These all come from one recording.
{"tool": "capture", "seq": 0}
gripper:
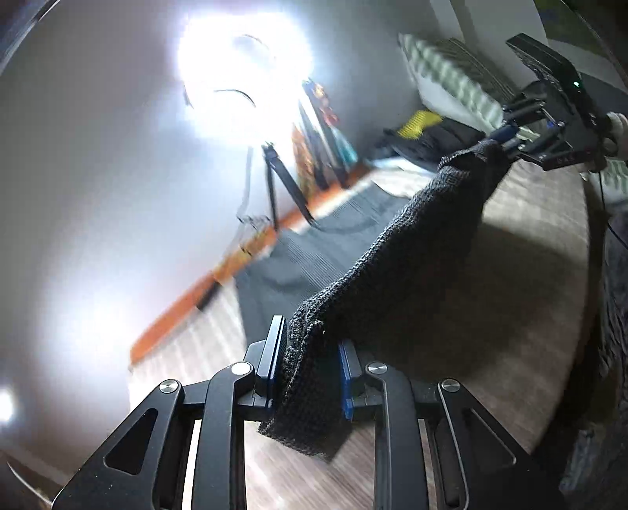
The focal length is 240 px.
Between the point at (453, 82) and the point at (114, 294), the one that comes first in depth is the point at (114, 294).
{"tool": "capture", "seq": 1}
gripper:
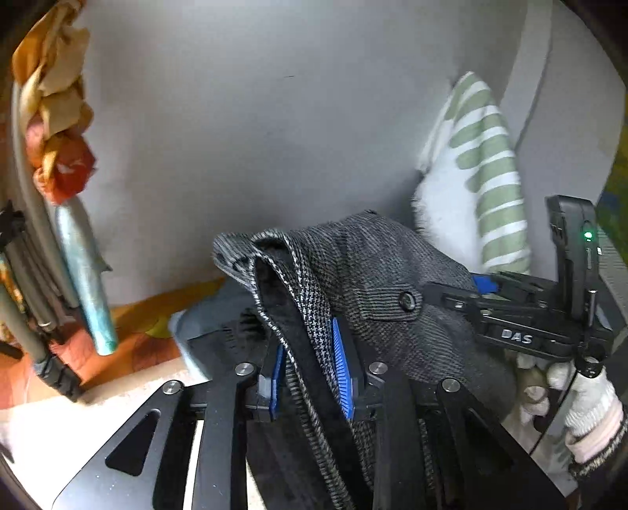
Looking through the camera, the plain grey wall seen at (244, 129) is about eighteen centimetres away.
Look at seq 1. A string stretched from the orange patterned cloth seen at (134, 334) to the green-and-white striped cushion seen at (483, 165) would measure fifty-four centimetres.
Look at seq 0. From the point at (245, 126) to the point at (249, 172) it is ten centimetres.
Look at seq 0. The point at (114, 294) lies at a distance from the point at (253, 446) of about thirty-seven centimetres.
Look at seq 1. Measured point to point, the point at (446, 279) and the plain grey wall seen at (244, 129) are twenty-one centimetres apart.
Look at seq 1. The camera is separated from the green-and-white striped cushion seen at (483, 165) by thirty-two centimetres.
